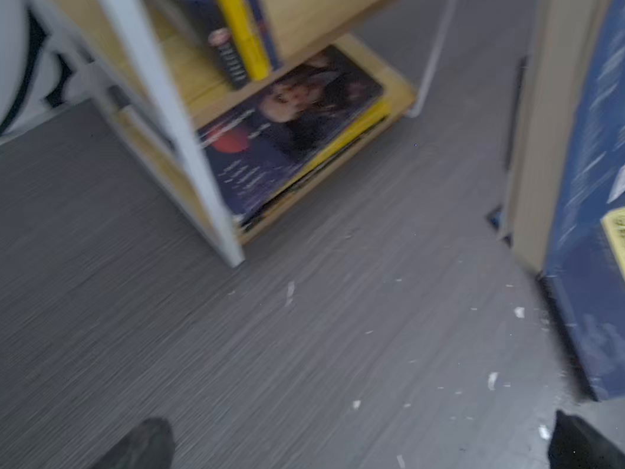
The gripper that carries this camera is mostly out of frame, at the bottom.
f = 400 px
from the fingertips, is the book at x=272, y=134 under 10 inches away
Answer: no
